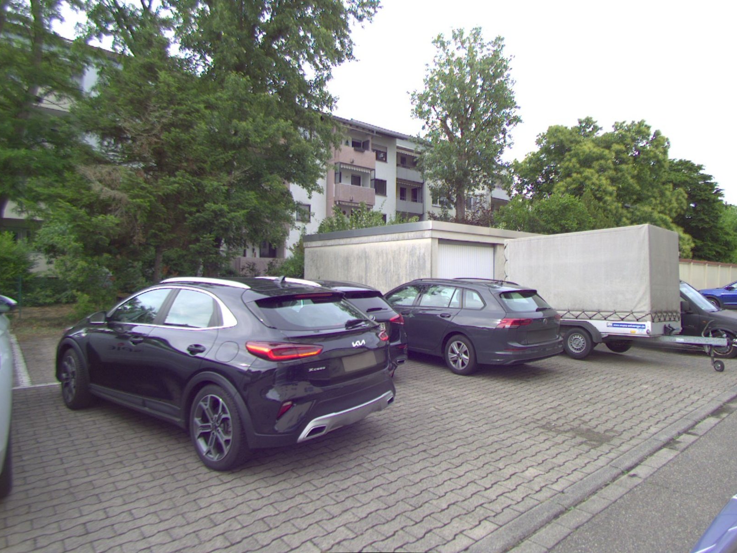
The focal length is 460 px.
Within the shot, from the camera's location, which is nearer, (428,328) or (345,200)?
(428,328)

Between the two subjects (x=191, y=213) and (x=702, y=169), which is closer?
(x=191, y=213)

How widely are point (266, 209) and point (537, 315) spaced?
12.8 metres

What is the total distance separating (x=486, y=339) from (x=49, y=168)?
15.5 m

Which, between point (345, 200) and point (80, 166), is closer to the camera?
point (80, 166)

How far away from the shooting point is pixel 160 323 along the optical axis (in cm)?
441

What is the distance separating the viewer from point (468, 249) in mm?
11953

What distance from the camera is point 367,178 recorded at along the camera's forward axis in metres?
35.3

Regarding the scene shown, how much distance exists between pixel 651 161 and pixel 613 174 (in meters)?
4.03

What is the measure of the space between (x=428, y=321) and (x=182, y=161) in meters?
8.66

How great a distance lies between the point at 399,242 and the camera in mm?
11691

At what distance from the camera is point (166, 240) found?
12.1 m

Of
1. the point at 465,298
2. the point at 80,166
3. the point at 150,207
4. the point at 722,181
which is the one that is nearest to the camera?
the point at 465,298

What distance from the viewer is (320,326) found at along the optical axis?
158 inches

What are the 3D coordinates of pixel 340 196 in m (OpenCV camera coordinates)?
(-1.97, -5.53, 32.69)

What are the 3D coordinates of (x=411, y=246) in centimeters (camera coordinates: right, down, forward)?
(108, -72, 1140)

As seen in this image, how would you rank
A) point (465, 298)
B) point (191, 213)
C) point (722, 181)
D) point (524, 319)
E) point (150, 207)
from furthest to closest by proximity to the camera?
point (722, 181) > point (191, 213) > point (150, 207) > point (465, 298) > point (524, 319)

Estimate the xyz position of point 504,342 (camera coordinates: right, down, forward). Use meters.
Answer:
(2.01, 0.94, 6.70)

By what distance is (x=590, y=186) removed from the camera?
3010cm

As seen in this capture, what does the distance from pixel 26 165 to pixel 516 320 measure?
15.0m

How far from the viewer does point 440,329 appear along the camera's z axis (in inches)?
297

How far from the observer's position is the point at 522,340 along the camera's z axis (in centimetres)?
674

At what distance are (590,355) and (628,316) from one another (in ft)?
4.25
